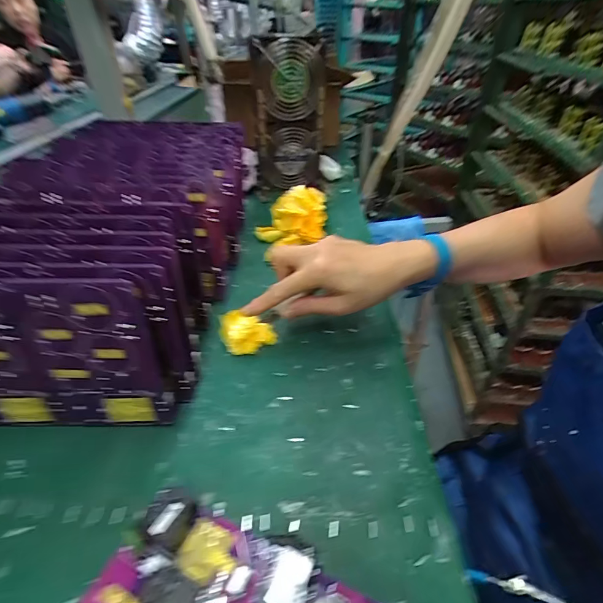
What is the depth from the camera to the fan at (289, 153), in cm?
66.8
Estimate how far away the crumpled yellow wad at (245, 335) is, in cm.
36.6
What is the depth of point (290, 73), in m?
0.56
